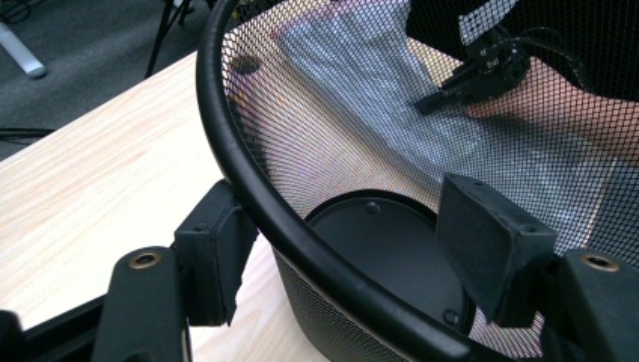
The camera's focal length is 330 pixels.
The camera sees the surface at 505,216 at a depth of 8cm.
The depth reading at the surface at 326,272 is 7cm.
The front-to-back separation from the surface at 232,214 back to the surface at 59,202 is 29cm.
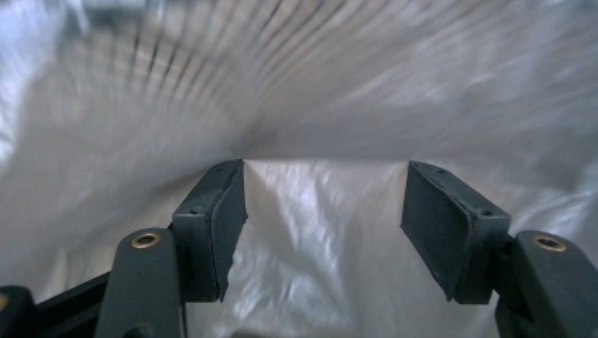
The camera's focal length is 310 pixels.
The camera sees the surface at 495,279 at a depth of 7cm.
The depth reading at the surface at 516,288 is 6cm.
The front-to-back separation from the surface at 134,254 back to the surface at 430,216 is 3cm.
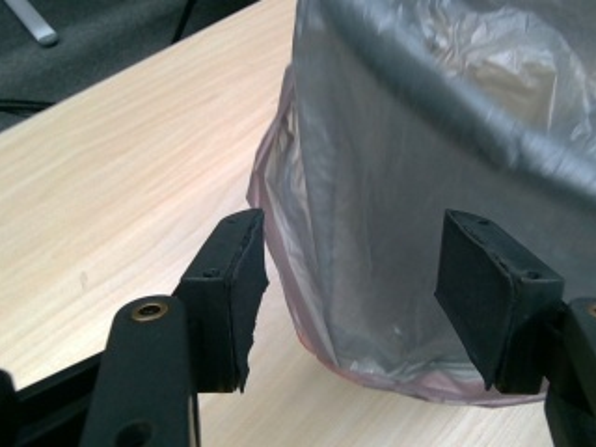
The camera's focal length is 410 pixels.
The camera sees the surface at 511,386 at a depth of 8cm.
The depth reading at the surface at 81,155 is 44cm.
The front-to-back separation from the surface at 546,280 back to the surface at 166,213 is 33cm.
